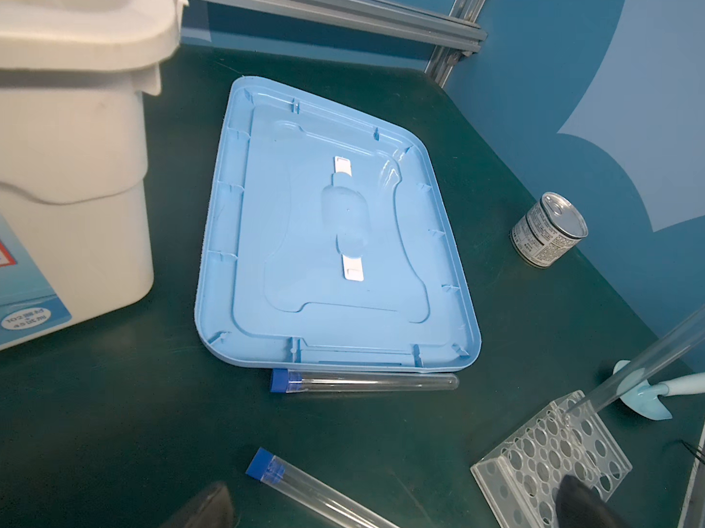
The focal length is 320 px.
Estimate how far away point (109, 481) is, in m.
0.175
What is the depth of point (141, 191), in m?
0.161
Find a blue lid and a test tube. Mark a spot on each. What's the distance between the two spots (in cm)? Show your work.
Blue lid: pixel (333, 286), depth ≈ 28.8 cm
Test tube: pixel (288, 381), depth ≈ 22.9 cm
Offset in the image plane ≈ 6.9 cm
Depth offset = 28.8 - 22.9 = 5.9 cm
Distance = √(offset in the image plane² + depth offset²) = √(6.9² + 5.9²) = 9.1 cm
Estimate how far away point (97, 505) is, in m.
0.168
